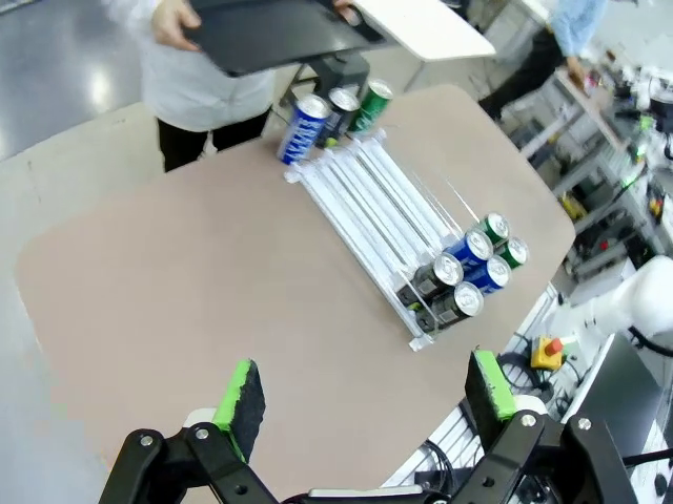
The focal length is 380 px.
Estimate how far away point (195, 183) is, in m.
0.586
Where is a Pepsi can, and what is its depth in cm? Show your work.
Location: (491, 275)
Opposite edges: (482, 264), (498, 289)
Span in pixels = √((498 − 482)² + (289 − 264)²) = 30 px
Physical span ≈ 4.6 cm
Depth = focal length × physical span / span in pixels = 380 × 4.6 / 30 = 58.3 cm
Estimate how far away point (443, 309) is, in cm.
55.5
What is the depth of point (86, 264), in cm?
47.0
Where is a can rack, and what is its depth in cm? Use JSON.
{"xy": [382, 210], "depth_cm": 70.2}
